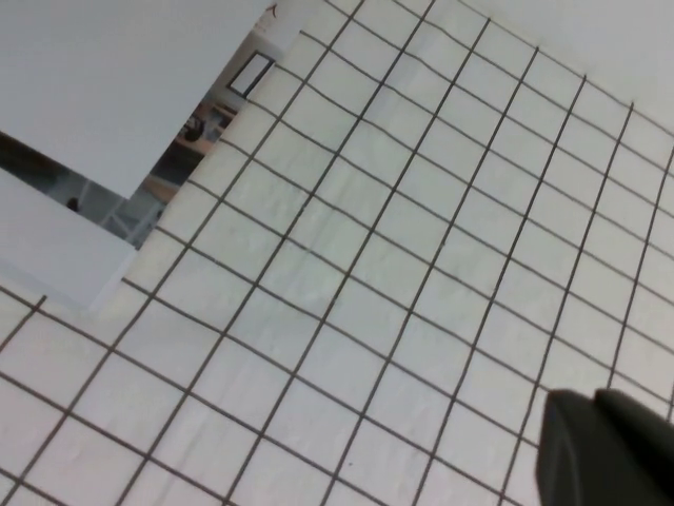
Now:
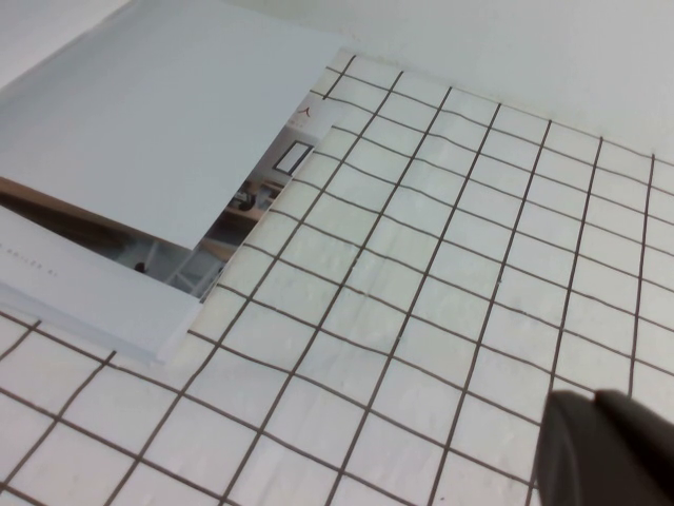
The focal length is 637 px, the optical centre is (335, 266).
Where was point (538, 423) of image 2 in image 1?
[450, 395]
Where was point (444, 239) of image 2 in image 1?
[397, 190]
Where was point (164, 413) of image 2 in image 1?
[94, 368]
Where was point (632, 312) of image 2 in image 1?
[563, 286]
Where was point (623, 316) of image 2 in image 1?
[554, 290]
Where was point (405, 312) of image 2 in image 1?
[345, 272]
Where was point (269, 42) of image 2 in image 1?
out of view
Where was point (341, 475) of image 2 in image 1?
[261, 438]
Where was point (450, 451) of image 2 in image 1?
[364, 419]
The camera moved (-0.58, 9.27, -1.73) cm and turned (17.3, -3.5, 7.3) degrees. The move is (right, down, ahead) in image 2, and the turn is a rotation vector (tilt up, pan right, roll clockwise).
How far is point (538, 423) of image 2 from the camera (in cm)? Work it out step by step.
Same point in image 1: (450, 395)
Lens distortion: small
Corrected for the turn = (450, 395) rotated by (-17.3, 3.5, -7.3) degrees = (537, 597)
Shift in y = 597 - 423 = 174 px
Pixels from centre = 597 - 266 = 331 px
Depth = (focal length × move down - pixels from centre × move ahead) / shift = (637 × 9.27 - 331 × (-1.73)) / 174 = (5904.99 - (-572.63)) / 174 = 6477.62 / 174 = 37.2 cm
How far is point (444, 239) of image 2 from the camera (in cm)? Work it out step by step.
Same point in image 1: (397, 190)
Lens distortion: small
Corrected for the turn = (397, 190) rotated by (-17.3, 3.5, -7.3) degrees = (439, 374)
Shift in y = 374 - 239 = 135 px
Pixels from centre = 374 - 266 = 108 px
Depth = (focal length × move down - pixels from centre × move ahead) / shift = (637 × 9.27 - 108 × (-1.73)) / 135 = (5904.99 - (-186.84)) / 135 = 6091.83 / 135 = 45.1 cm
